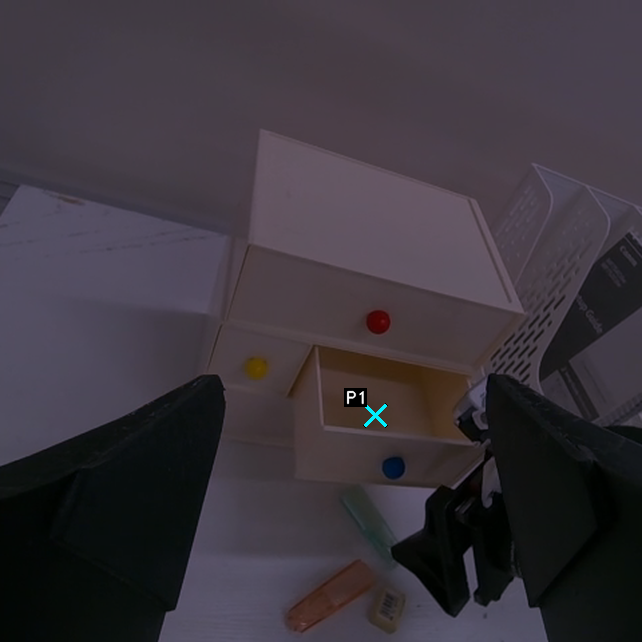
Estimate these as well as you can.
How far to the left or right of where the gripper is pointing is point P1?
1.0 centimeters right.
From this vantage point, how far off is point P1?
49.8 centimeters.
